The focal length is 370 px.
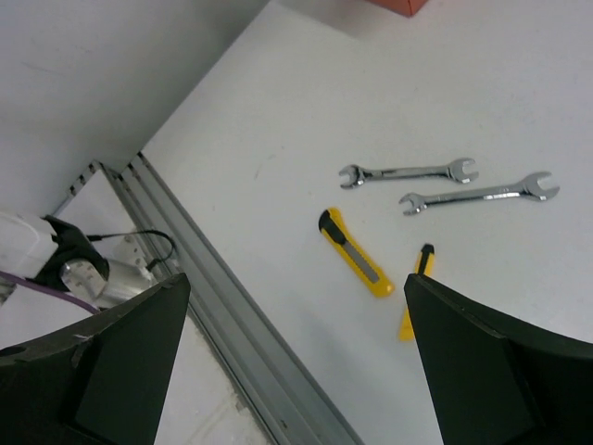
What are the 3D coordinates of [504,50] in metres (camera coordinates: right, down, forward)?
(0.241, -0.206, 0.426)

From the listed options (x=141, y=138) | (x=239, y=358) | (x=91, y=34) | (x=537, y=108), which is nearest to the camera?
(x=537, y=108)

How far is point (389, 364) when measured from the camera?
1.185 ft

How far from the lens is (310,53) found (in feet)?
1.862

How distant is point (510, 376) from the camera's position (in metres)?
0.076

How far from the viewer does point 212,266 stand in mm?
520

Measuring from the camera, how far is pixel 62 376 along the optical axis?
2.79 inches

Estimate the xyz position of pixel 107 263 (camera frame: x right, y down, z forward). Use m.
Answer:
(-0.249, 0.050, 0.467)

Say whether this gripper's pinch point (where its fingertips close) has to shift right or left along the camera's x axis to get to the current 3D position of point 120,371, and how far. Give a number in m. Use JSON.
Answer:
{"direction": "left", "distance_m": 0.045}

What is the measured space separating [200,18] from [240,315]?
0.579 metres

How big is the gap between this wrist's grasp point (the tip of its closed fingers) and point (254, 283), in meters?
0.327

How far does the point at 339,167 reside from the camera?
1.542 ft

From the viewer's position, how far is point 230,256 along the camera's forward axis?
19.70 inches

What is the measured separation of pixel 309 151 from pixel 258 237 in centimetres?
13.7

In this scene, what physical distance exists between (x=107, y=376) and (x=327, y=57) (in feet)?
1.810

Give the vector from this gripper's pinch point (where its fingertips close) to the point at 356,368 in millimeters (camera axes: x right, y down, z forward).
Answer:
(59, 124, 226)

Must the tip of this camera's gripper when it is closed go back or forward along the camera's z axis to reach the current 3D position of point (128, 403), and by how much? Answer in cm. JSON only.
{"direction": "back", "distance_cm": 5.1}

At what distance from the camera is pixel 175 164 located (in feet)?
2.045

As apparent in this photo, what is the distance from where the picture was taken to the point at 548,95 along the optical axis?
386 mm

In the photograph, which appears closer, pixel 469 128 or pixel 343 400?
pixel 343 400

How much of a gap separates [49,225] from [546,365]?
46.5cm

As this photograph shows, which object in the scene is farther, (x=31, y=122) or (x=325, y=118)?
(x=31, y=122)

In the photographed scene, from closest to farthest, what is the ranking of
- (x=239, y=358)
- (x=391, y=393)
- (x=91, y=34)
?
(x=391, y=393) → (x=239, y=358) → (x=91, y=34)

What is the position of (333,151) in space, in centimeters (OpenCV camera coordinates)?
(4.2, -9.7, 48.3)

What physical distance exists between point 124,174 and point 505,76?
0.651m

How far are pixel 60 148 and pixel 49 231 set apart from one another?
39.0 cm

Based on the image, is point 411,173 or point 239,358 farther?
point 239,358
